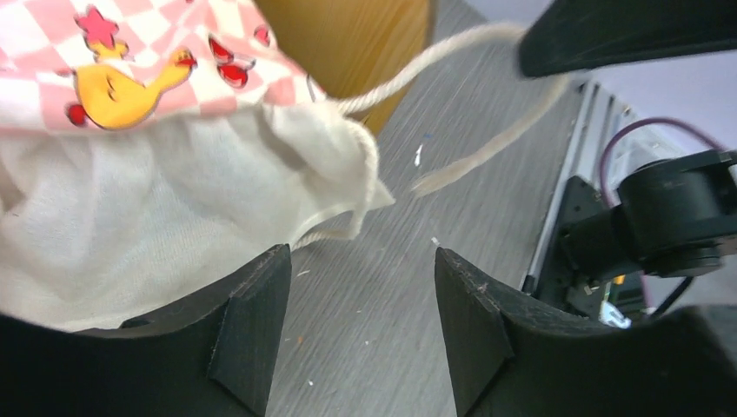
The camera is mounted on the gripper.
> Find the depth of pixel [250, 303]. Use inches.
Depth: 3.8 inches.
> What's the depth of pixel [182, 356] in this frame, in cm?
Pixel [182, 356] sits about 6.2 centimetres away.
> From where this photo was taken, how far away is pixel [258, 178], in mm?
Around 167 millimetres.
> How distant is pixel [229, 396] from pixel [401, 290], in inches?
They're about 9.2 inches apart.
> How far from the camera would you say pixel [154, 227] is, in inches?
The depth is 6.3 inches.
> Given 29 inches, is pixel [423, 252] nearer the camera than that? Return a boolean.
True
